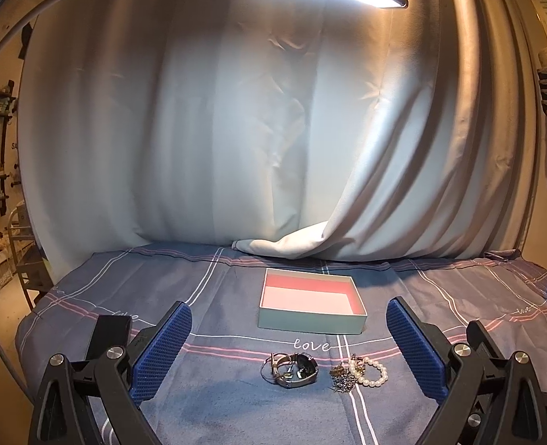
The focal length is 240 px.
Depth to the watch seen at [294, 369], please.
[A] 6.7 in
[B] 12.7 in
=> [B]
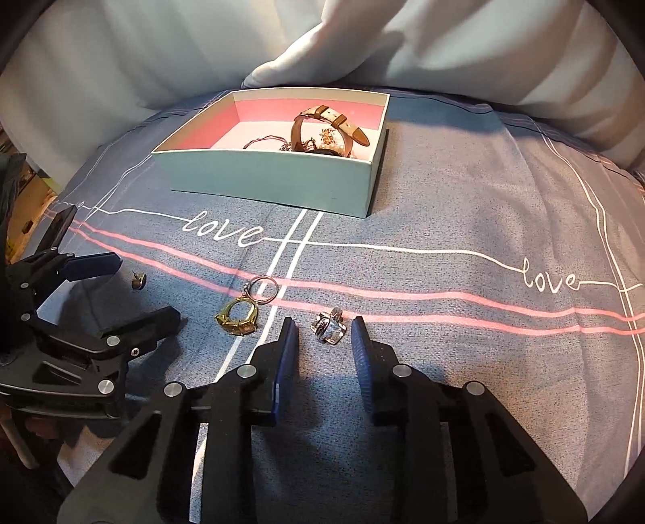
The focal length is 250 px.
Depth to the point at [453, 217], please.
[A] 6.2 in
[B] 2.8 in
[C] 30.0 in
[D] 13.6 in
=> [A]
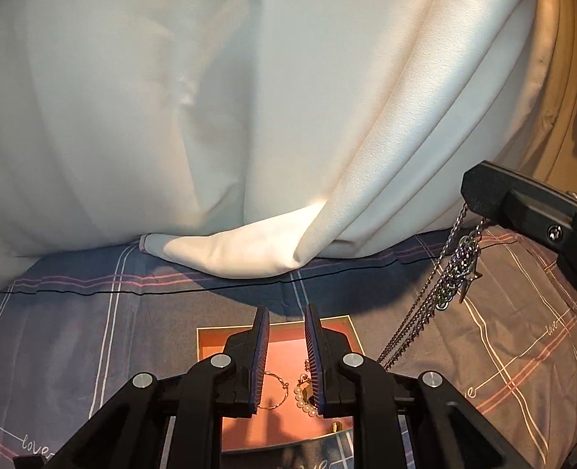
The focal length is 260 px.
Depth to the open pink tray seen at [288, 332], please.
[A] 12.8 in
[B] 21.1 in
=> [A]
